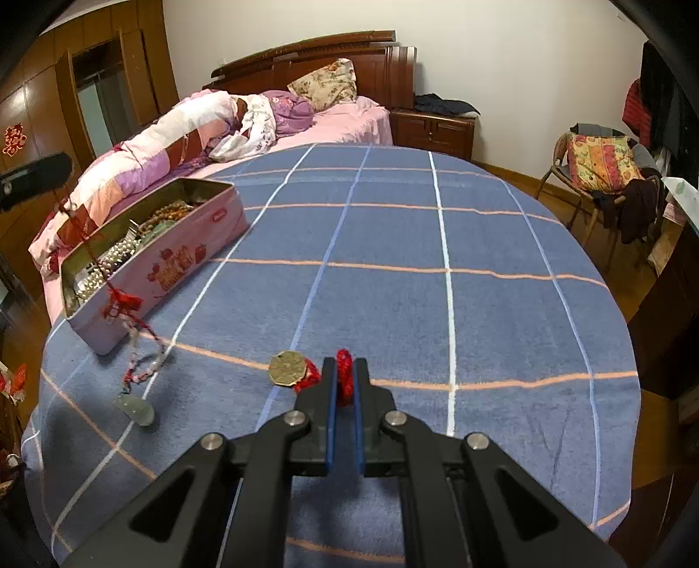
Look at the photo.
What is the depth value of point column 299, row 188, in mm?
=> 293
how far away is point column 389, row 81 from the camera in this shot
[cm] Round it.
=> 129
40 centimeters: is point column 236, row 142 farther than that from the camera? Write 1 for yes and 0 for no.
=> 1
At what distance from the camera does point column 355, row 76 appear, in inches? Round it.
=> 53
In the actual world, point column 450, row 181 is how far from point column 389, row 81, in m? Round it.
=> 1.64
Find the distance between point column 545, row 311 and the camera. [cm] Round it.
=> 14
